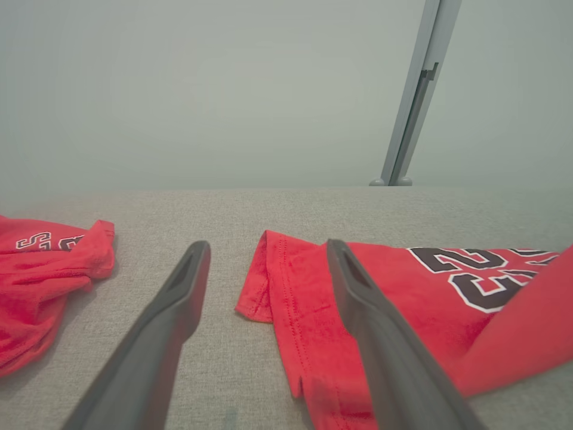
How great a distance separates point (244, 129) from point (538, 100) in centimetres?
67.0

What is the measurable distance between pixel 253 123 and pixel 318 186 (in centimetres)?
21.9

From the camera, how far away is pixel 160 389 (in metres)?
0.062

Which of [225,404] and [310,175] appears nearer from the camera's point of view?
[225,404]

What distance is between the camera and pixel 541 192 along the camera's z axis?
1.497 feet

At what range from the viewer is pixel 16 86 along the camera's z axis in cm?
51.7

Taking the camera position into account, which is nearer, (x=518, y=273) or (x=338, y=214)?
(x=518, y=273)

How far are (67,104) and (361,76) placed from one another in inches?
22.94

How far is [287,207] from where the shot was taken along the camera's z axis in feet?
1.206

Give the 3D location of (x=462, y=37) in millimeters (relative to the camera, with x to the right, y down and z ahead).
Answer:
(351, -354, 597)

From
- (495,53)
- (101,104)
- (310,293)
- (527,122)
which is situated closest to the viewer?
(310,293)

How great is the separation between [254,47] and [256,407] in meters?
0.576

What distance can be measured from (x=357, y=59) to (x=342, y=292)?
614 mm

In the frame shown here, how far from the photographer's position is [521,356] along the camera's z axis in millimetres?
162

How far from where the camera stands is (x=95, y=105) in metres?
0.560

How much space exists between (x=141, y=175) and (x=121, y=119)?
12.4 centimetres

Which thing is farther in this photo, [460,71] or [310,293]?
[460,71]

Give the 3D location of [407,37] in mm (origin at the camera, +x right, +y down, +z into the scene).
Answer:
(235, -342, 582)

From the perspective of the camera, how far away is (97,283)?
243 millimetres

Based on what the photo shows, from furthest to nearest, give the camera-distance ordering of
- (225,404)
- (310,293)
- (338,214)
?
(338,214) → (310,293) → (225,404)

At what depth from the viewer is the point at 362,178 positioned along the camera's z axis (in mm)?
740

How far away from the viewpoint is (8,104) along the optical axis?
530mm

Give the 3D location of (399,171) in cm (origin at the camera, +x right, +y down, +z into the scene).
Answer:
(28.3, -11.0, 75.5)
